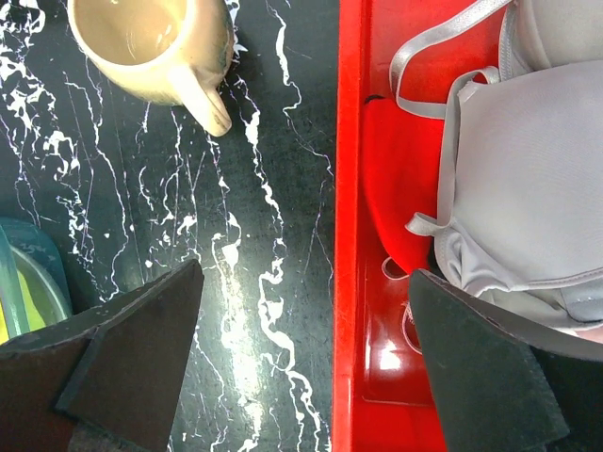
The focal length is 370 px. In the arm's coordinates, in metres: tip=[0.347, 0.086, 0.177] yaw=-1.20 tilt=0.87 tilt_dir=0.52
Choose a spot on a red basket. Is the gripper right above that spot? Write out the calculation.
Red basket: at (350, 188)
Where the gripper would land: (337, 249)
Gap right in the image ~ 0.016 m
Gap up in the image ~ 0.043 m
Image right, in the arm's axes = (cos(yaw), sin(yaw)) = (cos(-1.20), sin(-1.20)) = (0.362, -0.932)
Image up, in the arm's axes = (-sin(yaw), cos(yaw)) = (0.932, 0.362)
Move = gap right * image right + gap up * image up = 0.016 * (0.362, -0.932) + 0.043 * (0.932, 0.362) = (0.046, 0.001) m
Target = tip + move = (0.347, 0.086) + (0.046, 0.001) = (0.393, 0.087) m
Length of the move = sqrt(0.046**2 + 0.001**2) = 0.046 m
Lined up (within 0.02 m)? 0.046 >= 0.02, so no
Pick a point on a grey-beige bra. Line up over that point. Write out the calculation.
Grey-beige bra: at (528, 179)
Where the gripper would land: (337, 249)
Gap right in the image ~ 0.119 m
Gap up in the image ~ 0.046 m
Image right, in the arm's axes = (cos(yaw), sin(yaw)) = (cos(-1.20), sin(-1.20)) = (0.362, -0.932)
Image up, in the arm's axes = (-sin(yaw), cos(yaw)) = (0.932, 0.362)
Move = gap right * image right + gap up * image up = 0.119 * (0.362, -0.932) + 0.046 * (0.932, 0.362) = (0.086, -0.094) m
Target = tip + move = (0.347, 0.086) + (0.086, -0.094) = (0.433, -0.008) m
Length of the move = sqrt(0.086**2 + (-0.094)**2) = 0.127 m
Lined up to begin with (within 0.02 m)? 0.127 >= 0.02, so no
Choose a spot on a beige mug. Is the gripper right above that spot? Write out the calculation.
Beige mug: at (155, 42)
Where the gripper would land: (337, 249)
Gap right in the image ~ -0.144 m
Gap up in the image ~ 0.172 m
Image right, in the arm's axes = (cos(yaw), sin(yaw)) = (cos(-1.20), sin(-1.20)) = (0.362, -0.932)
Image up, in the arm's axes = (-sin(yaw), cos(yaw)) = (0.932, 0.362)
Move = gap right * image right + gap up * image up = -0.144 * (0.362, -0.932) + 0.172 * (0.932, 0.362) = (0.108, 0.196) m
Target = tip + move = (0.347, 0.086) + (0.108, 0.196) = (0.455, 0.282) m
Length of the move = sqrt(0.108**2 + 0.196**2) = 0.224 m
Lined up (within 0.02 m)? 0.224 >= 0.02, so no
